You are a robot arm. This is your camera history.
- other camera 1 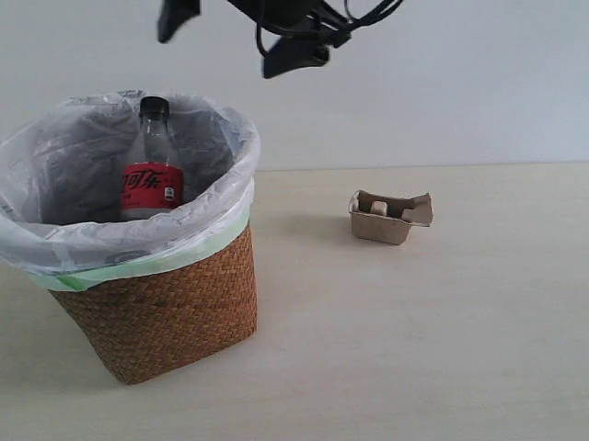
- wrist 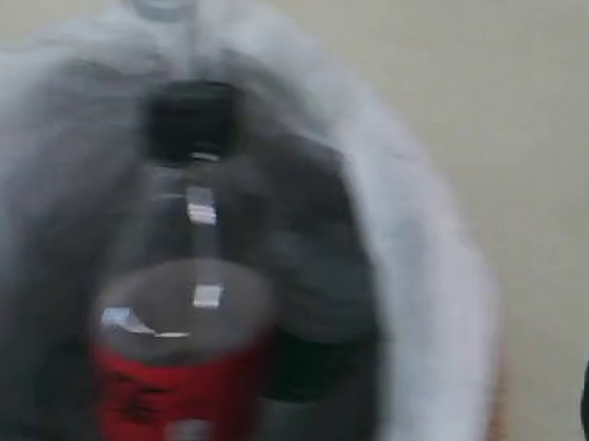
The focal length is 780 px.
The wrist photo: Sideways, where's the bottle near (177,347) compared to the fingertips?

1.3 in left

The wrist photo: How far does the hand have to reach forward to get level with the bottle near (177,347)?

4.8 in

